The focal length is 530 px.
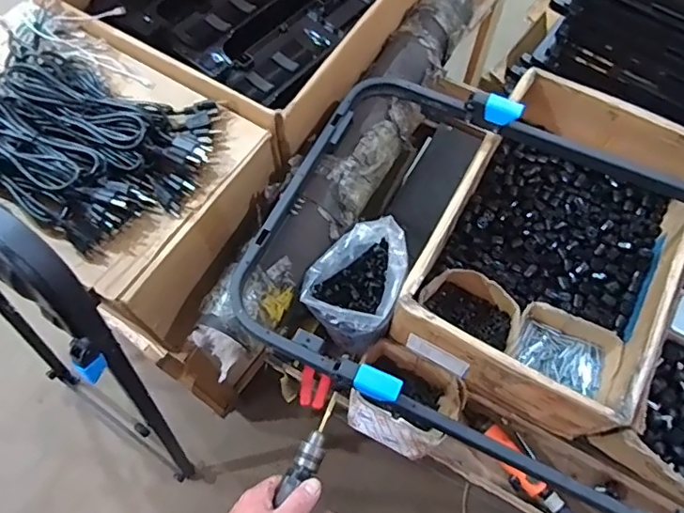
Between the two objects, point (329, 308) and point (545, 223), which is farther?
point (545, 223)

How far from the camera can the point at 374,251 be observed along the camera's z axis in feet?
2.79

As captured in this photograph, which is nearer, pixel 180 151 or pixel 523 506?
pixel 180 151

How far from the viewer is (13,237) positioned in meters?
0.60

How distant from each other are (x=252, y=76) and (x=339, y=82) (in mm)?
201

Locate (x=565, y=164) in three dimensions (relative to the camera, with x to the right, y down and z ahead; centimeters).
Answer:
(43.6, -17.9, 103.0)

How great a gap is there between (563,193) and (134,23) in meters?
0.85

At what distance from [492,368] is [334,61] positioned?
53.6 centimetres

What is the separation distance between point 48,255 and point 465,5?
2.909 ft

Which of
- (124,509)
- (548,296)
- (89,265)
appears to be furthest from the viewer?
(124,509)

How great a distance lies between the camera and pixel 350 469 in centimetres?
147.9

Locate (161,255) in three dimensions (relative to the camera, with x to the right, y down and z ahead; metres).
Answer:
(-0.247, -0.002, 0.721)

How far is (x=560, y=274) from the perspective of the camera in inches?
36.68

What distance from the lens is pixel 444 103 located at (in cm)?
87.2

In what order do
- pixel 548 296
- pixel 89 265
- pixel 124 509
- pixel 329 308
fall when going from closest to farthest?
pixel 89 265, pixel 329 308, pixel 548 296, pixel 124 509

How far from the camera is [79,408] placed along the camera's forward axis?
1.53 metres

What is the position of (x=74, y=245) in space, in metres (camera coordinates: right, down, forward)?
(-0.361, -0.015, 0.712)

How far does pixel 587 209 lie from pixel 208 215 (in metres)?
0.69

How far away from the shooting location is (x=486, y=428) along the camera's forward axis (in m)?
0.85

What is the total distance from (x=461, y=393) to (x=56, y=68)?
82.4 cm

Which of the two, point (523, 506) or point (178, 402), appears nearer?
point (523, 506)

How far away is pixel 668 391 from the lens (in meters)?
0.82

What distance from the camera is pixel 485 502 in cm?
140.8
